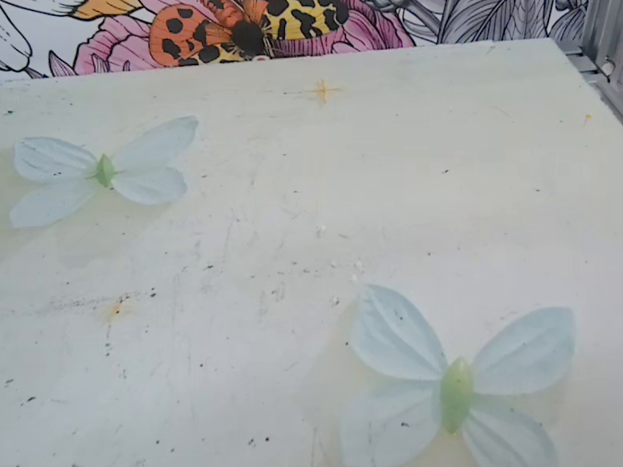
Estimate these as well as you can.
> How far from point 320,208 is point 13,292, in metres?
About 0.148m.
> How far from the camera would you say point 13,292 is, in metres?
Looks like 0.297m.
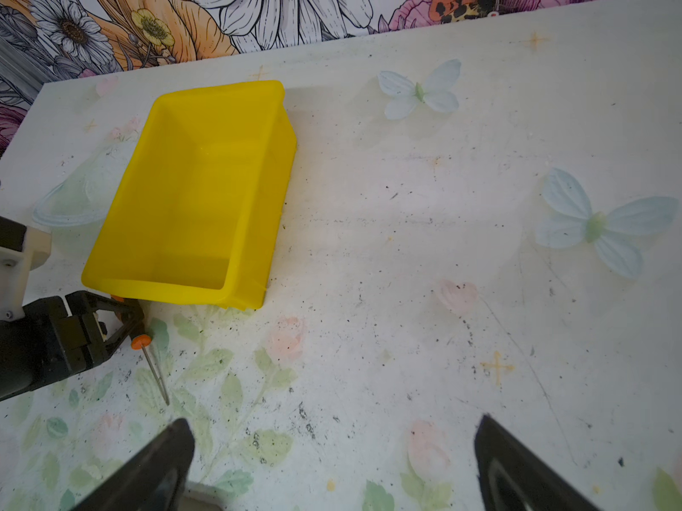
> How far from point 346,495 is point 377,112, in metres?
About 0.396m.
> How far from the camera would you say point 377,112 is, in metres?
Looks like 0.383m.
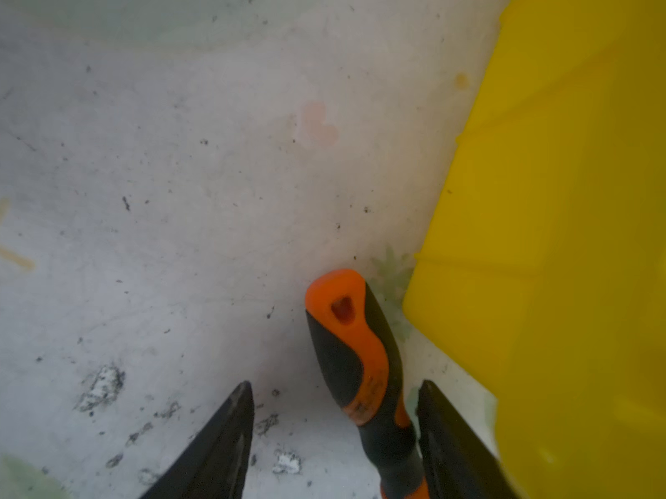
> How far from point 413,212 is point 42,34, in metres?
About 0.142m.
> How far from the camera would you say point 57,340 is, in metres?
Looks like 0.099m.
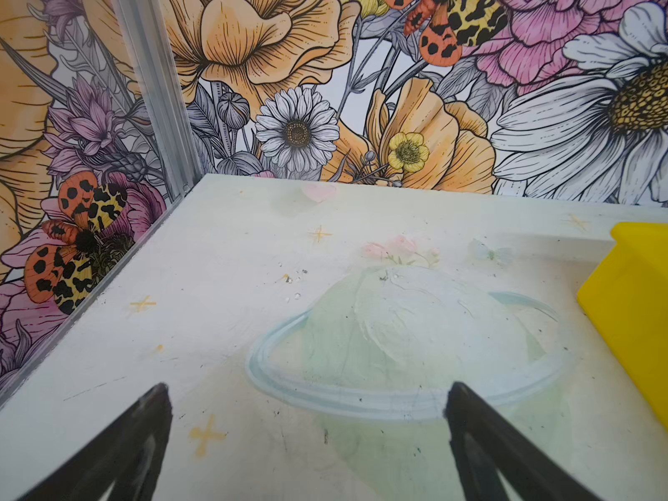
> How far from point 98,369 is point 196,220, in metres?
About 0.190m.
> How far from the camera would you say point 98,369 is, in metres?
Looks like 0.208m.
